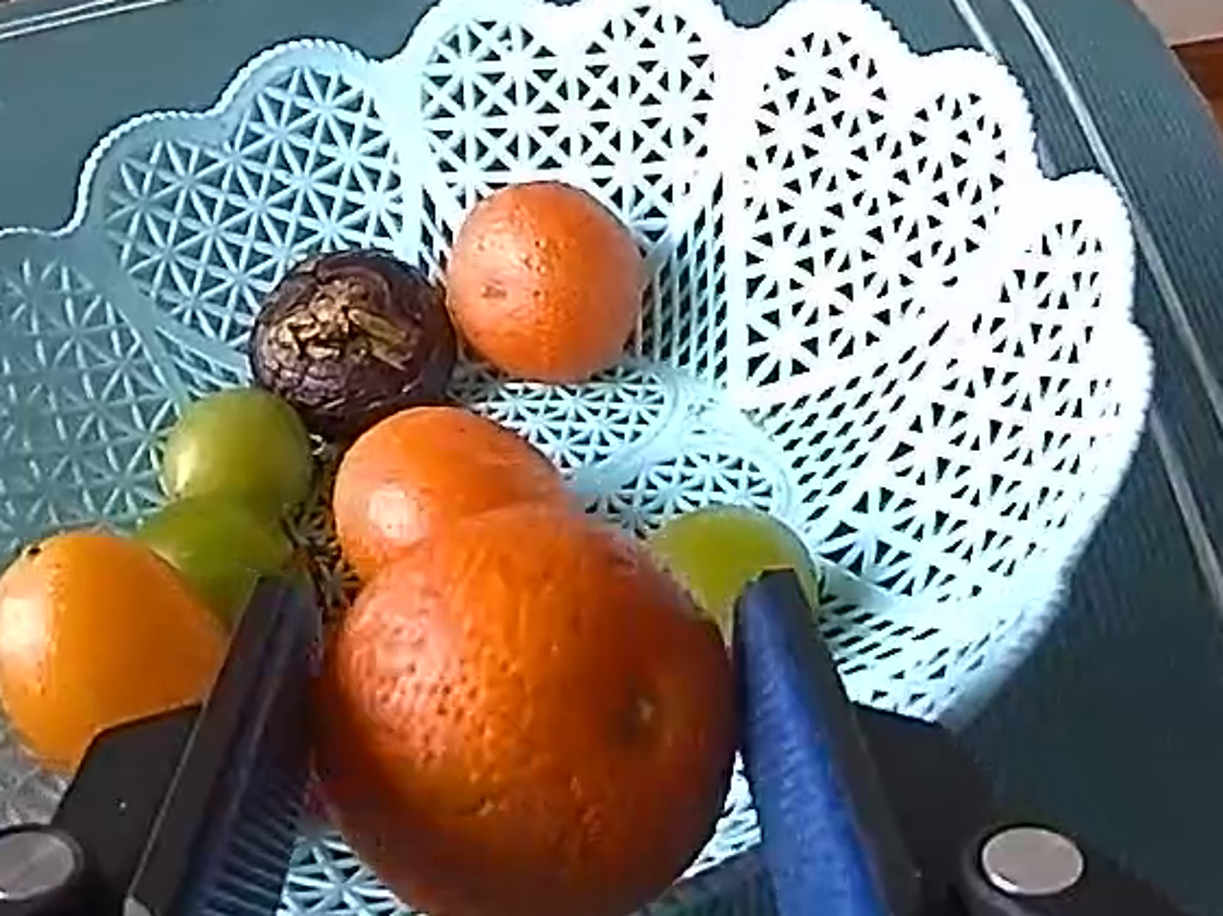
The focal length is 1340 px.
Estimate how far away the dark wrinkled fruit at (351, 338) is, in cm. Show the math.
Physical span ≈ 4.0 cm
Opposite edges: (259, 382), (442, 296)
Span in pixels = √((442 - 259)² + (382 - 296)²) = 202 px
Depth = focal length × physical span / span in pixels = 1340 × 4.0 / 202 = 26.5 cm
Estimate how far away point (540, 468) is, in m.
0.214
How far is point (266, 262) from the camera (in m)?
0.288
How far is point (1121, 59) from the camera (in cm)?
32.3
